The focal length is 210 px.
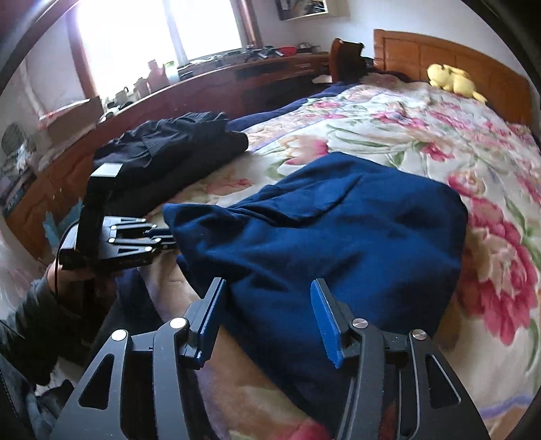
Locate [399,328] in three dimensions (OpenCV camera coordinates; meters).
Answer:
(0.089, 0.066, 0.121)

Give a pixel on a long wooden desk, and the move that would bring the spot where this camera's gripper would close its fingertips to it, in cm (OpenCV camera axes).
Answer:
(209, 85), offset (-34.3, -85.9, 83.9)

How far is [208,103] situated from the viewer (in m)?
1.007

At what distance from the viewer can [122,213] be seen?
325 millimetres

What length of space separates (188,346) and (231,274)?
3.80 inches

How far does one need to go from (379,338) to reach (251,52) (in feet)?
6.552

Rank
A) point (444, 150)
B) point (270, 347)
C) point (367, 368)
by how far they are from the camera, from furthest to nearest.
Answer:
point (444, 150) > point (270, 347) > point (367, 368)

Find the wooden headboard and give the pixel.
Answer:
(449, 58)

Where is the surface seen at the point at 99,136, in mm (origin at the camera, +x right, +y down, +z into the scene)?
(-823, -465, 717)

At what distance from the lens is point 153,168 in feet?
1.130

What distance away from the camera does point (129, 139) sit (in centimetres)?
38.8

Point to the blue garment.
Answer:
(338, 230)

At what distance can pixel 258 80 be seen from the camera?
1.139 metres

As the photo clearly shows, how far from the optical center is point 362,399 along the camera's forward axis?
4.1 cm

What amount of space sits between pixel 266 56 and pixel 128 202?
1723mm

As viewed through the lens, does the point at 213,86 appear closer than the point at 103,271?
No

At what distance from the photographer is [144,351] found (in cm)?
6.0

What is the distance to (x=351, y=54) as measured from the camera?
2.910ft

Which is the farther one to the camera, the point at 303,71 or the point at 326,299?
the point at 303,71

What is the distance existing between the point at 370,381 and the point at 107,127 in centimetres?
120.2
